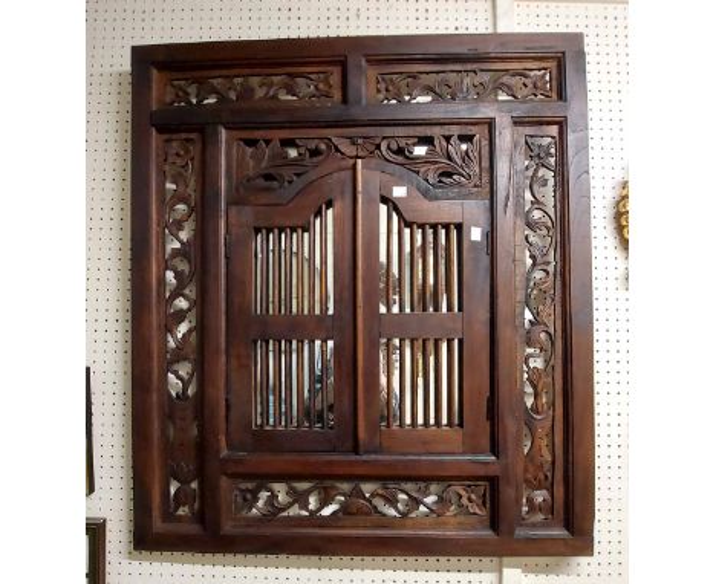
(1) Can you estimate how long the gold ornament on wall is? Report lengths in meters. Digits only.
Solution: 0.15
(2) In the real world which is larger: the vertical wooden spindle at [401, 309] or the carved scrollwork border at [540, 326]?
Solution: carved scrollwork border
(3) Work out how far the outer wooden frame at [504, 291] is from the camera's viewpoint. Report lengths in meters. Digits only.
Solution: 1.41
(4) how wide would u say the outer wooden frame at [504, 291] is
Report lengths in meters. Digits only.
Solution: 1.04
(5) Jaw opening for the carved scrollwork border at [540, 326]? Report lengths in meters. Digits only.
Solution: 0.07
